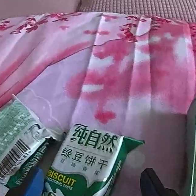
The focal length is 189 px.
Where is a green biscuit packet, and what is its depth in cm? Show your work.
Position in the image: (83, 174)
Endpoints: (54, 159), (112, 189)
Span in pixels = √((112 − 54)² + (189 − 159)²) = 65 px
Actual span ≈ 4.3 cm
Distance = focal length × actual span / span in pixels = 189 × 4.3 / 65 = 12.5 cm
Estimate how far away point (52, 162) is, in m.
0.13
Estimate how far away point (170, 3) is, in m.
0.27
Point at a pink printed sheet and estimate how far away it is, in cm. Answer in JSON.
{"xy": [117, 64], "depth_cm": 18.7}
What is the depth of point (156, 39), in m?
0.20
